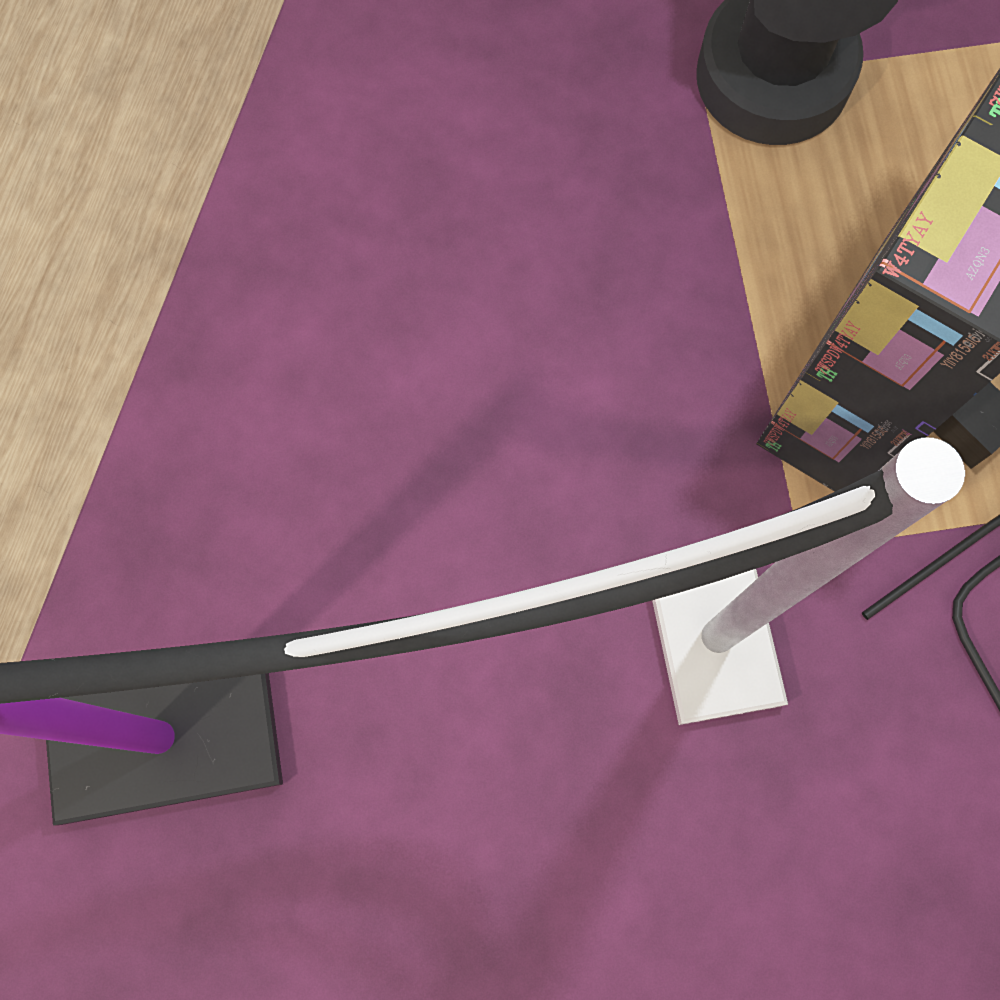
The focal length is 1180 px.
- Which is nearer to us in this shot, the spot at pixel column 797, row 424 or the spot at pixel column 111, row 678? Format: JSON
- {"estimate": "spot at pixel column 111, row 678"}
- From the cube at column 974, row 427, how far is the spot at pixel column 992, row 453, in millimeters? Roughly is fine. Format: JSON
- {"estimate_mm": 17}
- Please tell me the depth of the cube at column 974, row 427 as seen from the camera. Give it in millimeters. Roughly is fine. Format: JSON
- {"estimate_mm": 638}
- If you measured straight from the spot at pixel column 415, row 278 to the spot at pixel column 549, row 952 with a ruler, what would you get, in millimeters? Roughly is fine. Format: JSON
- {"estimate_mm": 381}
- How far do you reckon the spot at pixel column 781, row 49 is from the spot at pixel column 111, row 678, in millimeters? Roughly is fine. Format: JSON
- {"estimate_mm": 498}
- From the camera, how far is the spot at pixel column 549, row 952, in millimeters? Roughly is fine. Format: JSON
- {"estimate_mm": 602}
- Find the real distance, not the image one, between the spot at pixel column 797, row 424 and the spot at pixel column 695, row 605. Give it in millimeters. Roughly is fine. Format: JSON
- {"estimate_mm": 109}
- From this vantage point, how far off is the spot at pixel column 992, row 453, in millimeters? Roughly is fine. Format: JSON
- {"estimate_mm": 634}
